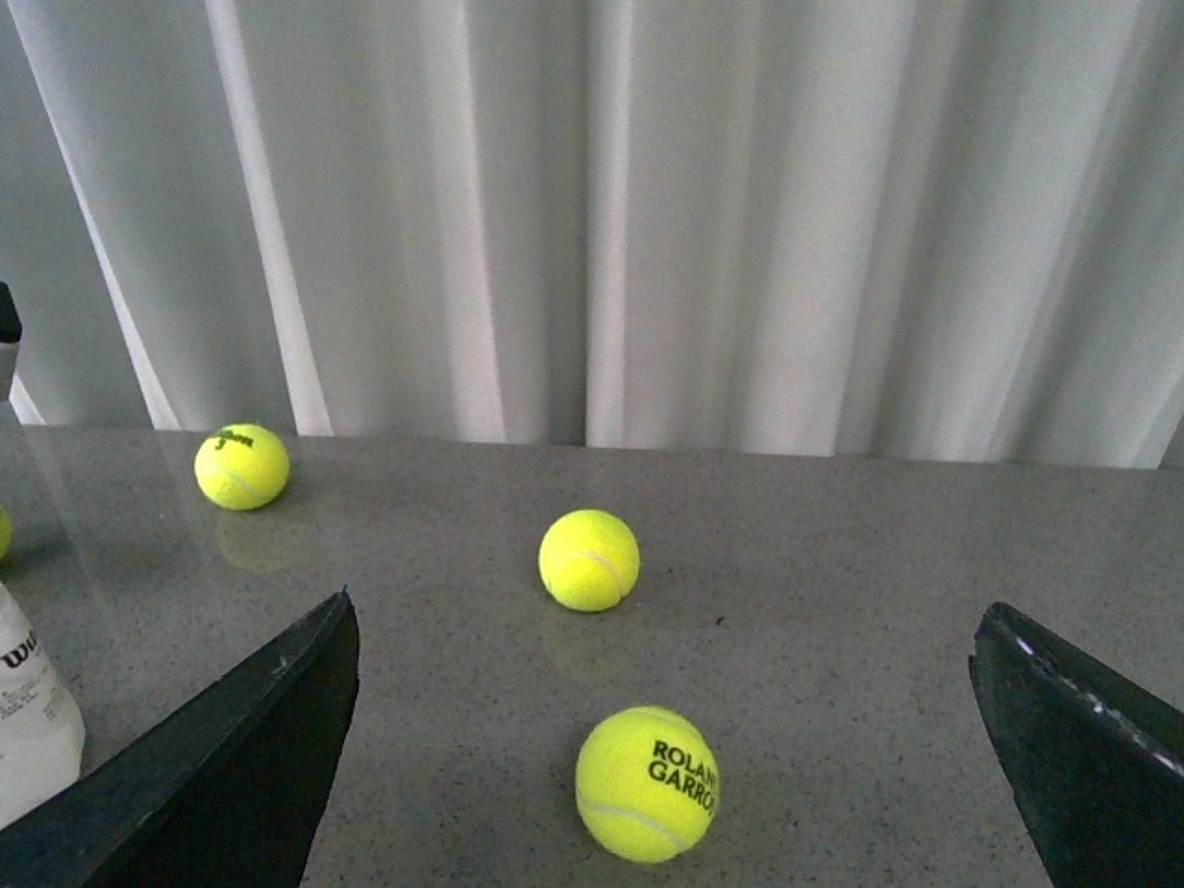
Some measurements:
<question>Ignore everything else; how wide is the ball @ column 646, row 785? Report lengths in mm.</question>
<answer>roughly 66 millimetres</answer>
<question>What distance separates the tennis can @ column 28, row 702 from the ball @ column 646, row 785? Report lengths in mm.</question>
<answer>roughly 279 millimetres</answer>
